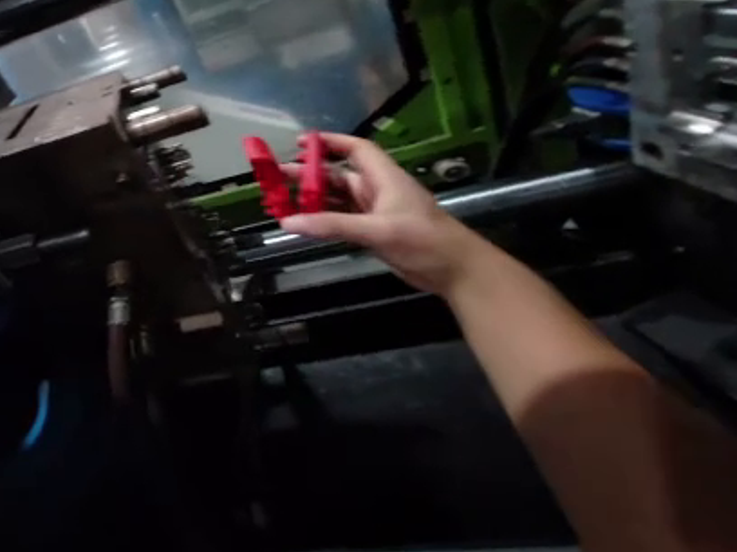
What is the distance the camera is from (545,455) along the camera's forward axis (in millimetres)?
425

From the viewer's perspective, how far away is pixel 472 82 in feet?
3.964

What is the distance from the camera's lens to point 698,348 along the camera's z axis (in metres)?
1.150

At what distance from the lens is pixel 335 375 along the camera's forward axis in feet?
3.866

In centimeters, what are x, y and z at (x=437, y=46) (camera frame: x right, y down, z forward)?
(12.1, -53.0, 114.2)

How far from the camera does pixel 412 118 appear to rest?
1.243 metres

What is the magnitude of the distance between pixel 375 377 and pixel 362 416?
0.097 m

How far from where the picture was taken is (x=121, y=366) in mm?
367

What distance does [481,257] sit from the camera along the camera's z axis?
0.413 meters

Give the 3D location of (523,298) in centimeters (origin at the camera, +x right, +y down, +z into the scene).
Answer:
(7.4, 1.3, 40.9)

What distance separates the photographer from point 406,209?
419 mm

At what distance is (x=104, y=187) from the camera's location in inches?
14.98

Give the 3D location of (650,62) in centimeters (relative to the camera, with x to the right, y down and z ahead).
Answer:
(23.5, -26.8, 70.3)
